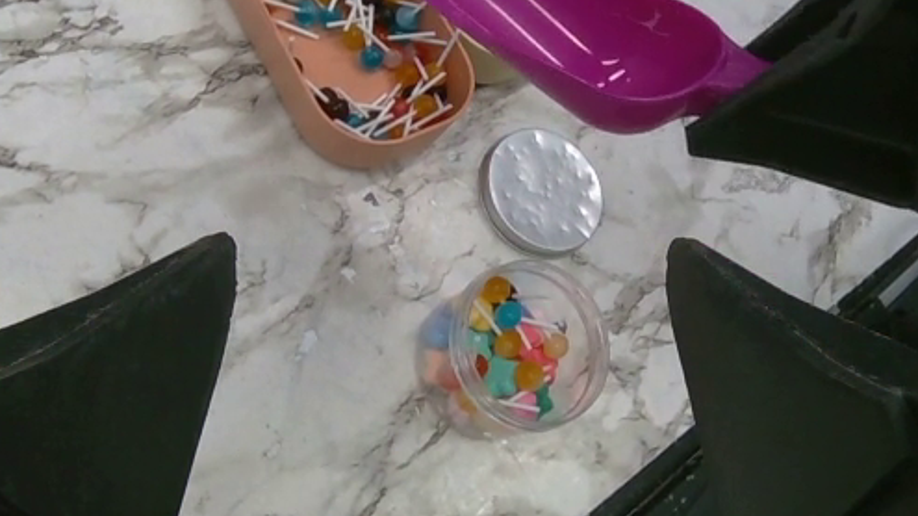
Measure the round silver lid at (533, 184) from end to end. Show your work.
Real size ≈ 8.3 cm
Endpoints: (498, 140), (582, 244)
Size in pixels = √((582 - 498)² + (244 - 140)²) = 134 px
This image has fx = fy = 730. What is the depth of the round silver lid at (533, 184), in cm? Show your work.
Depth = focal length × real size / size in pixels = 730 × 8.3 / 134 = 45.2 cm
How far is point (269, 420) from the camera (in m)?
0.35
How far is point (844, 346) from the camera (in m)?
0.09
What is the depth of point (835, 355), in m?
0.09
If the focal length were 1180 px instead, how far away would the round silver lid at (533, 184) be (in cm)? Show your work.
Depth = focal length × real size / size in pixels = 1180 × 8.3 / 134 = 73.1 cm
